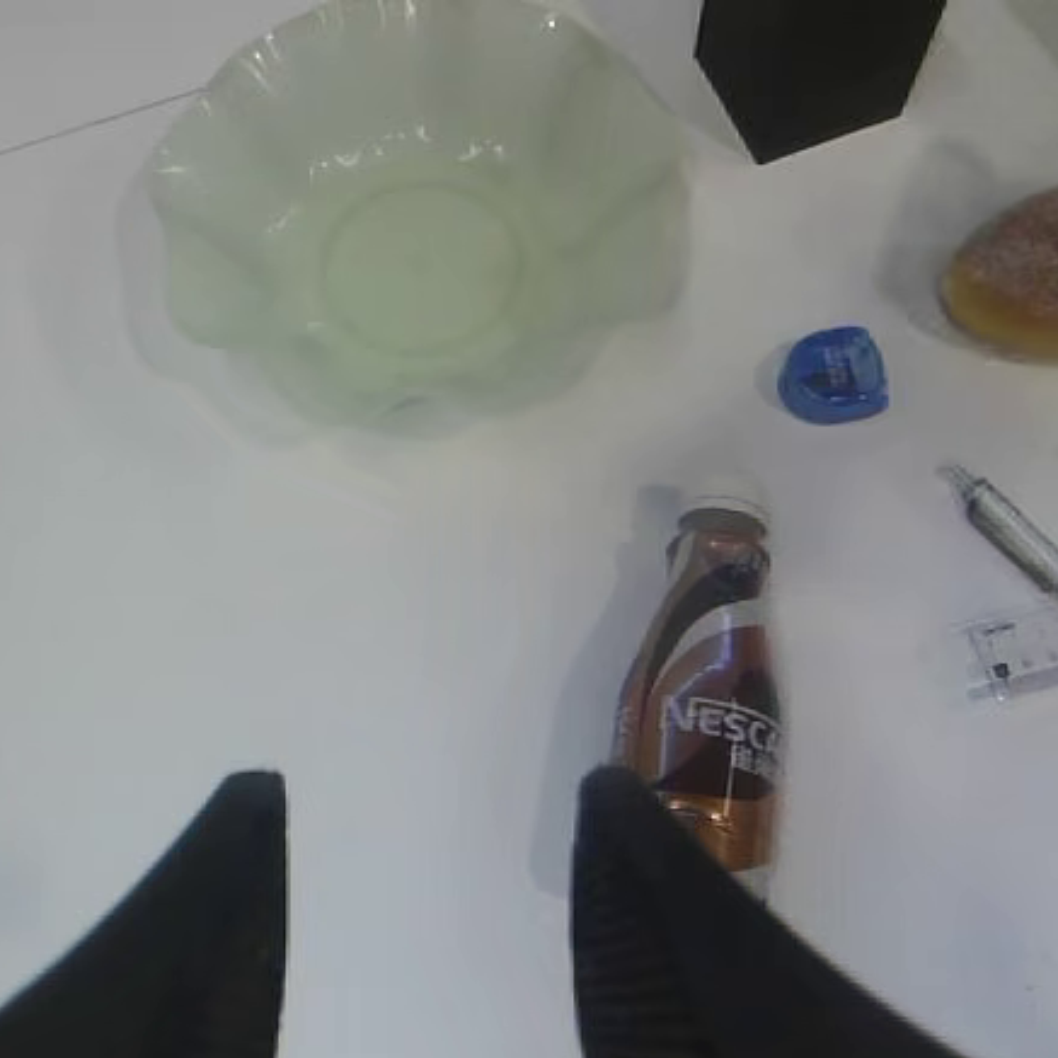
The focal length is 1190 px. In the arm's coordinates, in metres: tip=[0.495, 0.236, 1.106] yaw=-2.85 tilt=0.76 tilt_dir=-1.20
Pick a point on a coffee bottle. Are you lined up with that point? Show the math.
Coffee bottle: at (698, 727)
Spot straight below the gripper: (482, 982)
Error right in the image ≈ 0.074 m
Error up in the image ≈ 0.078 m
Image right, in the arm's axes = (cos(yaw), sin(yaw)) = (cos(-2.85), sin(-2.85)) = (-0.958, -0.287)
Image up, in the arm's axes = (-sin(yaw), cos(yaw)) = (0.287, -0.958)
Move = error right * image right + error up * image up = 0.074 * (-0.958, -0.287) + 0.078 * (0.287, -0.958) = (-0.049, -0.096) m
Goal = tip + move = (0.495, 0.236) + (-0.049, -0.096) = (0.446, 0.140) m
Distance to move = sqrt((-0.049)^2 + (-0.096)^2) = 0.108 m
Lined up (within 0.02 m)? 0.108 >= 0.02, so no
